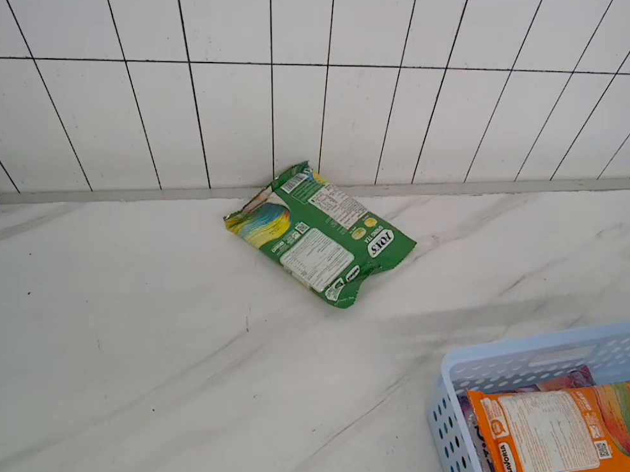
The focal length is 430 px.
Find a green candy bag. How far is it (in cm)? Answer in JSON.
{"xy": [303, 221], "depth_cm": 47.5}
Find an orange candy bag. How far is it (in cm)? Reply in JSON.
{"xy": [576, 448], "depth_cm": 32.7}
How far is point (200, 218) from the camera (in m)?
0.488
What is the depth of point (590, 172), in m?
0.613
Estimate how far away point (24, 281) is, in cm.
42.3
